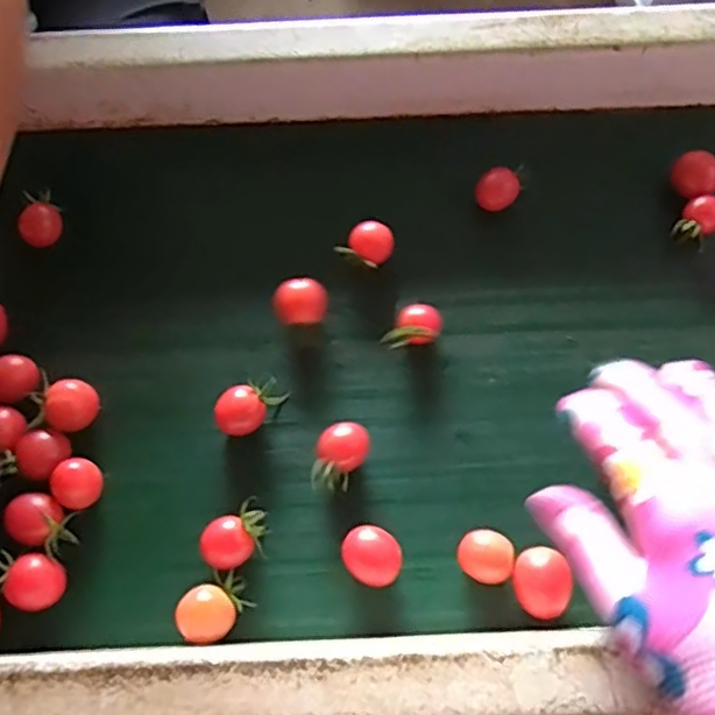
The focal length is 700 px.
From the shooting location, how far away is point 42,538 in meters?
0.348

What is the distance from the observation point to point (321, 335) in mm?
393

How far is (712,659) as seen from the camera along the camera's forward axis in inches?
9.40

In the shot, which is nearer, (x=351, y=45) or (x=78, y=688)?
(x=78, y=688)

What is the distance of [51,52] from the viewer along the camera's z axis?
0.404 meters

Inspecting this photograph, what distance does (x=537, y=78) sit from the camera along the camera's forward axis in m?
0.418

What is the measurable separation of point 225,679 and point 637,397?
213mm

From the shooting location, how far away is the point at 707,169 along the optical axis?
40.6cm

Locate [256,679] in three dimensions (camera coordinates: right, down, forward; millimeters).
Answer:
(-41, 130, 288)

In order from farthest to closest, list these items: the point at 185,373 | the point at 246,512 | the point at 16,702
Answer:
the point at 185,373, the point at 246,512, the point at 16,702

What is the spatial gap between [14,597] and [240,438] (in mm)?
128

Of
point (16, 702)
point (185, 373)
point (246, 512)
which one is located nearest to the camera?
point (16, 702)

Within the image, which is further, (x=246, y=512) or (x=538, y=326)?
(x=538, y=326)

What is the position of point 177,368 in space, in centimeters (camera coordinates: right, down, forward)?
(-10.0, 0.6, 39.2)

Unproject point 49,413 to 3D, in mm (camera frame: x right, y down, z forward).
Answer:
(-159, 29, 363)

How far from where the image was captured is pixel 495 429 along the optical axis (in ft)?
1.227

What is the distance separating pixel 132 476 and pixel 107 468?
14mm

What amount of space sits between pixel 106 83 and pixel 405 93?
17.8cm

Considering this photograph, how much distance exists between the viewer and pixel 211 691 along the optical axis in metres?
0.287

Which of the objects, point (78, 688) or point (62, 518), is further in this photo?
point (62, 518)

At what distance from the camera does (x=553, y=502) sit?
301mm

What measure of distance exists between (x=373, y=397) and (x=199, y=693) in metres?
0.166

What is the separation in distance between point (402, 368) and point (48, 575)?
20.5 centimetres
